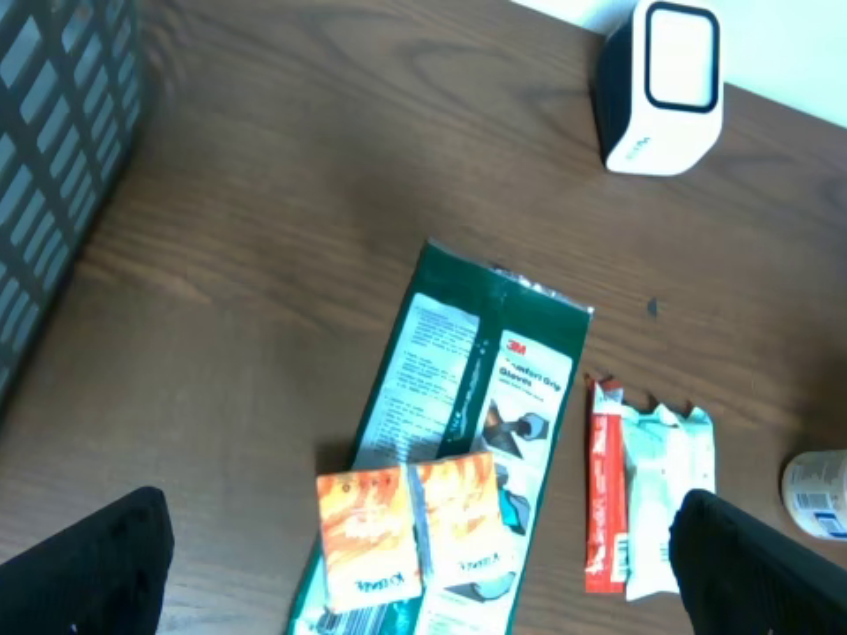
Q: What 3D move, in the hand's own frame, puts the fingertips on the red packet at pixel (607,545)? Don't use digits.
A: Right by thirteen centimetres; down by twenty-four centimetres; forward by twenty-two centimetres
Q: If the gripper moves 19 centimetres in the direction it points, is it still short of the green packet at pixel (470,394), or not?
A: Yep
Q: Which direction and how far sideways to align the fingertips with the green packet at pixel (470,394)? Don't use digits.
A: Right by four centimetres
